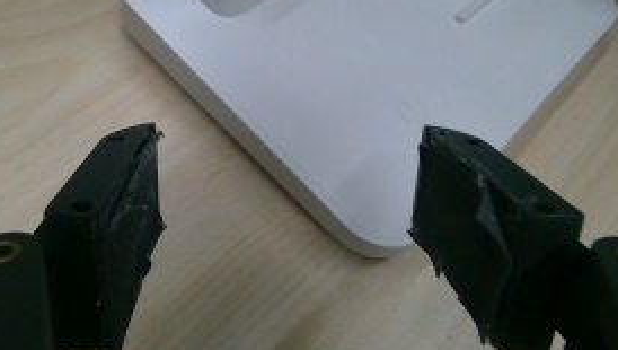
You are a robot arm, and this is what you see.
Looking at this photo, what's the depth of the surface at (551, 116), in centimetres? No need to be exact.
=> 18 cm
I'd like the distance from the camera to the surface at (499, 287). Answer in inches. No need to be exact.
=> 3 in
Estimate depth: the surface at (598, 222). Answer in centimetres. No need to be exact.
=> 16 cm
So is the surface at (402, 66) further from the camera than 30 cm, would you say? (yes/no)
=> no
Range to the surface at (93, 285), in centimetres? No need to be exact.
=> 6 cm
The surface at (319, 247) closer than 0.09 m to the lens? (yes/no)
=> no
